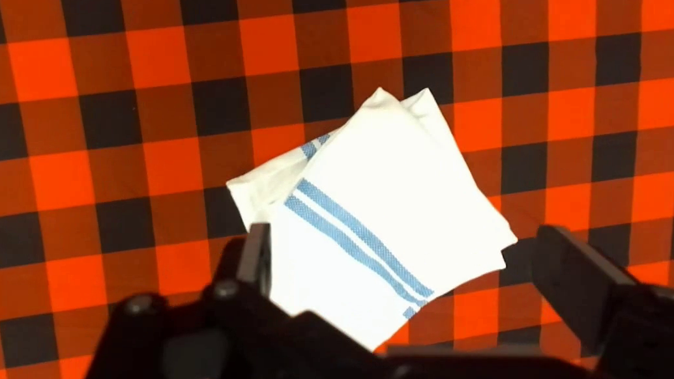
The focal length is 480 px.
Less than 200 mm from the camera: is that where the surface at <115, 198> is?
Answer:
No
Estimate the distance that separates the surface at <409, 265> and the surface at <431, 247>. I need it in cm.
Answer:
2.3 cm
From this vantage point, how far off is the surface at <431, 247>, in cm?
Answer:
39.6 cm
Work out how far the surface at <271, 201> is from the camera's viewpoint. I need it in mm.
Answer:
369 mm
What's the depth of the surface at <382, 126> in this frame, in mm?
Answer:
370 mm
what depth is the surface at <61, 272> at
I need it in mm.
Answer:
353 mm
